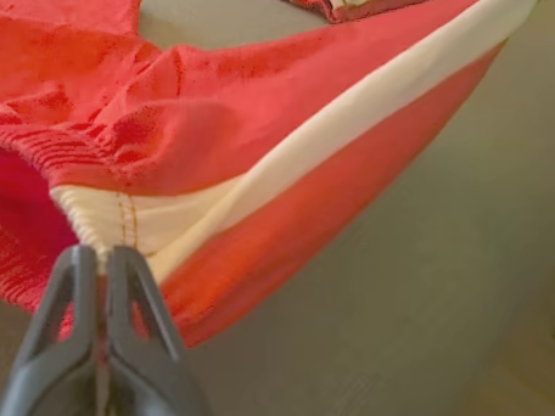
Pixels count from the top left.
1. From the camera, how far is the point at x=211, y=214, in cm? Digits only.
13.9
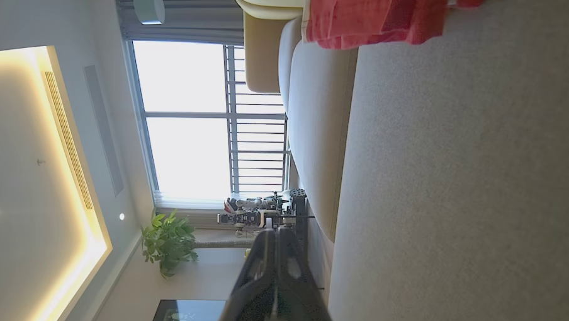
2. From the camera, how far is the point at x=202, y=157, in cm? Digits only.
455.7
